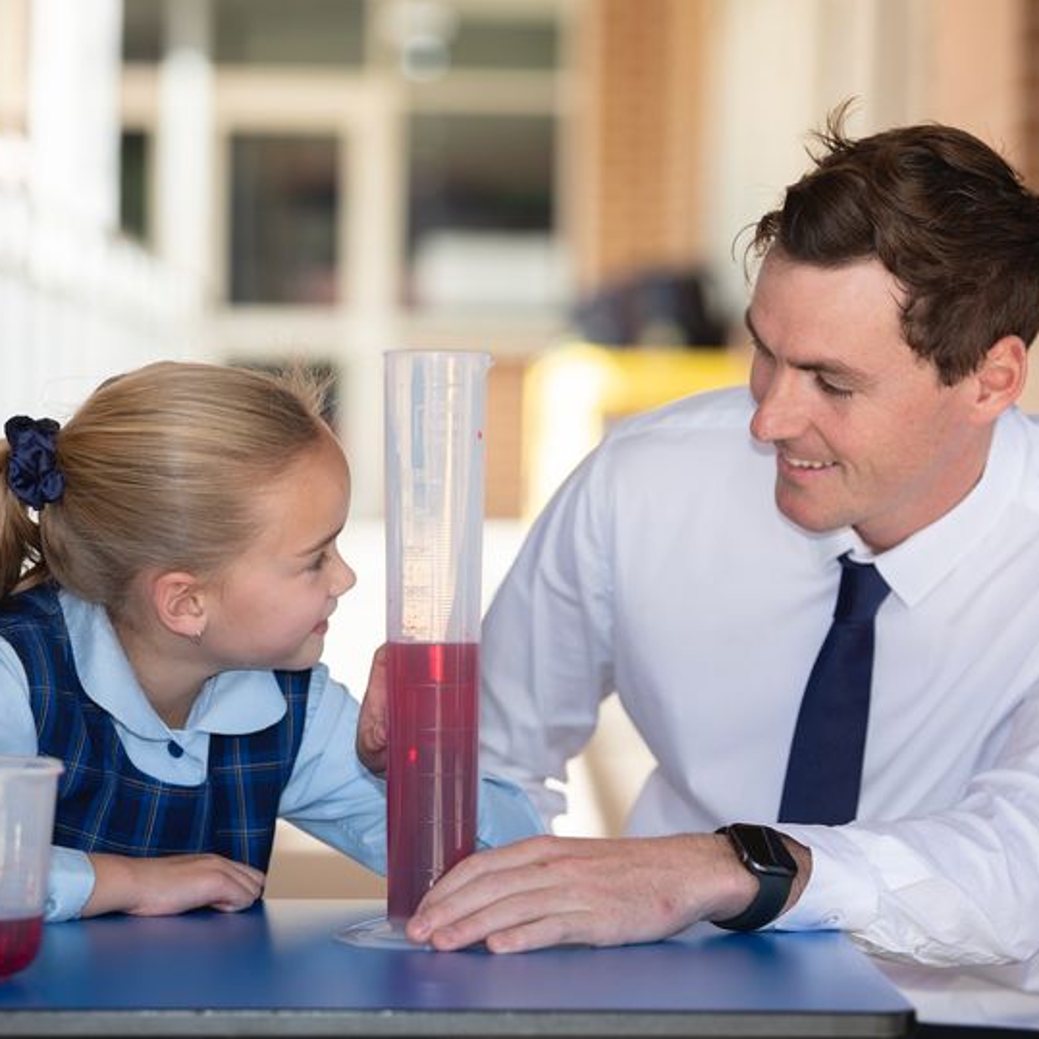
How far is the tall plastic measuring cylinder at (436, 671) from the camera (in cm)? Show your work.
Edges: (436, 350), (436, 881)
Physical span ~ 32.4 cm
Apparent span = 881 - 350 = 531 px
Focal length ~ 3830 px
Distance = focal length * physical span / apparent span = 3830 * 32.4 / 531 = 233.7 cm
